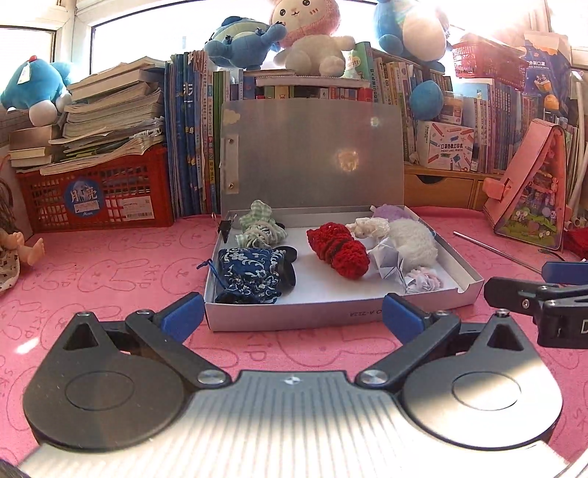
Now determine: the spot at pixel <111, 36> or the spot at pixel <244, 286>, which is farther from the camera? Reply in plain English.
It would be the spot at pixel <111, 36>.
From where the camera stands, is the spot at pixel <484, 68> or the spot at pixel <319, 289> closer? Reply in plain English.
It's the spot at pixel <319, 289>.
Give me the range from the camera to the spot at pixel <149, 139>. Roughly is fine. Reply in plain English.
Close to 14 inches.
